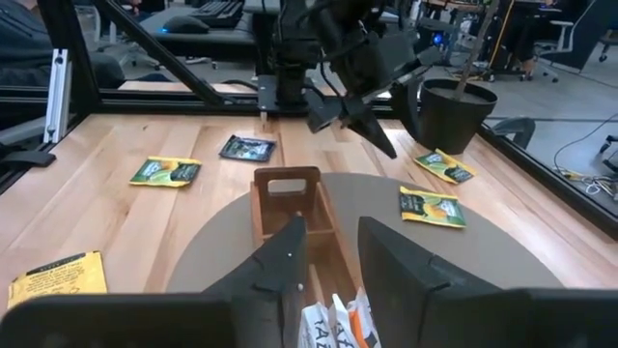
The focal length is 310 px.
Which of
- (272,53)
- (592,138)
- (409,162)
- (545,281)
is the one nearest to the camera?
(545,281)

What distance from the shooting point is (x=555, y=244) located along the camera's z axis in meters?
0.365

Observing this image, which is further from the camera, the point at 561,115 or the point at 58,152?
the point at 561,115

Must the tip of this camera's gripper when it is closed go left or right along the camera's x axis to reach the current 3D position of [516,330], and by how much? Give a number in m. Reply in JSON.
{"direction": "right", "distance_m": 0.016}

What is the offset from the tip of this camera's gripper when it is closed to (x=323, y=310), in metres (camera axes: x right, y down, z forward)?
(0.000, 0.064, 0.083)

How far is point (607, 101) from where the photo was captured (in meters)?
3.716

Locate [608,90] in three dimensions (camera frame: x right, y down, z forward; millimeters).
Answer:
(3996, -1131, 4124)

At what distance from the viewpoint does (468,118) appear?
0.482m

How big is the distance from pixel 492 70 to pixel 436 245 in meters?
4.605

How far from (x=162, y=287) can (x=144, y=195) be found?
14.5 centimetres

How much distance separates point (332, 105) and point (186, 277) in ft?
0.763

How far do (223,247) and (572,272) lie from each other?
0.368 meters

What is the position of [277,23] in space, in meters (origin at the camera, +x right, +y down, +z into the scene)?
(-0.048, -0.251, 0.516)

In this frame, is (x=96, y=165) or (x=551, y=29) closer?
(x=96, y=165)

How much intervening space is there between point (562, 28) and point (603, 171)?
2.637 metres

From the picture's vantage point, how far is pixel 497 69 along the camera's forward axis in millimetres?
4061

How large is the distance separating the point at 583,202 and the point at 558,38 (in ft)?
16.092

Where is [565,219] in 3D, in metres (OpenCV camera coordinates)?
(0.337, 0.057, 0.405)

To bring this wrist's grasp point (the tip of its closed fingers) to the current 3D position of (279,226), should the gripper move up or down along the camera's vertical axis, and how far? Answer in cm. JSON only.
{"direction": "down", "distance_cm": 3.6}

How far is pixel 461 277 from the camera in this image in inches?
2.56

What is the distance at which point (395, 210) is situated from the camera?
394 millimetres

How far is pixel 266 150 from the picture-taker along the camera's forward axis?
1.592ft

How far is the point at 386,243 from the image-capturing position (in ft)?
0.274

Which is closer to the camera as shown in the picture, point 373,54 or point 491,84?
point 373,54

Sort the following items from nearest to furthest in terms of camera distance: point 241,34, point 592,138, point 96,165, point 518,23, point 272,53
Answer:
point 96,165 < point 272,53 < point 241,34 < point 592,138 < point 518,23

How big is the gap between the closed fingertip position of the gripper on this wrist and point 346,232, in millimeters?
250

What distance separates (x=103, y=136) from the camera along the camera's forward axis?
49.0 centimetres
